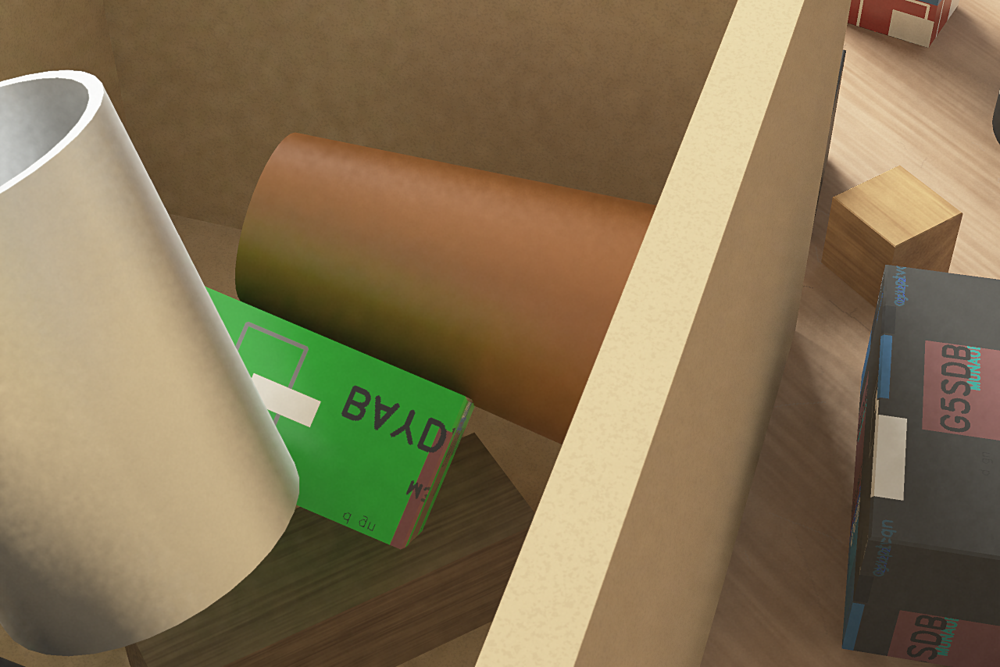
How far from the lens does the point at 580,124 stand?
548 mm

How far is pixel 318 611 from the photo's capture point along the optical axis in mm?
465

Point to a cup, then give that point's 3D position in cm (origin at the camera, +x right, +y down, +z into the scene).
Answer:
[442,270], at (-1.5, -1.7, 44.7)

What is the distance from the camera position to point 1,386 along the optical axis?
32.2 centimetres

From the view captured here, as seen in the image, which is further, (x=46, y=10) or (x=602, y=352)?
(x=46, y=10)

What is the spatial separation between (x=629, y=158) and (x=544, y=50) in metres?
0.046

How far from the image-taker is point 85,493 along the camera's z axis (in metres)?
0.337

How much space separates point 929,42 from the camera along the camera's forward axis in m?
0.714

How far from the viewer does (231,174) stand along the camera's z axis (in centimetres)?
61.4

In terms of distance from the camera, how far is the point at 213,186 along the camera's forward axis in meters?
0.621

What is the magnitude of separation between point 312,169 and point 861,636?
20.9 centimetres

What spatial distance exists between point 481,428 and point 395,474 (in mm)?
146

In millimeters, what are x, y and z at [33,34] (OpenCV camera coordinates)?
(-148, -95, 538)

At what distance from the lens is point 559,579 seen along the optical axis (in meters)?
0.250

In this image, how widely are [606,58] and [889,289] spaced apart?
0.377 ft

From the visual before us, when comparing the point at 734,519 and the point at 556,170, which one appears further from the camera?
the point at 556,170

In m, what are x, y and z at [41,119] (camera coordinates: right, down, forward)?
(-0.100, -0.046, 0.368)

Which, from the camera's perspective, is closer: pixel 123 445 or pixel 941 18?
pixel 123 445
